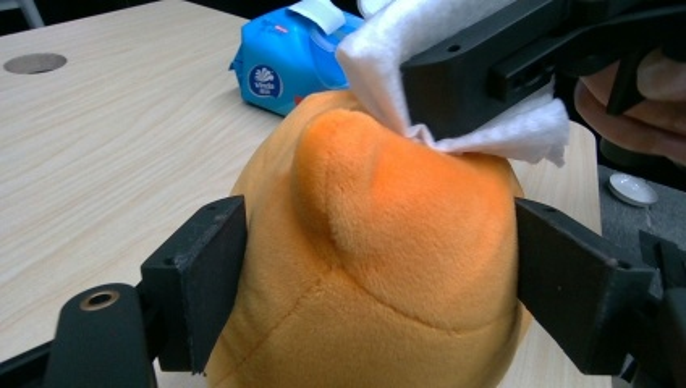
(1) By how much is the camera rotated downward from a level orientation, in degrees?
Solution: 43
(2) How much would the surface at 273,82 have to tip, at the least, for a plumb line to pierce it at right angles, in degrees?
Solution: 83
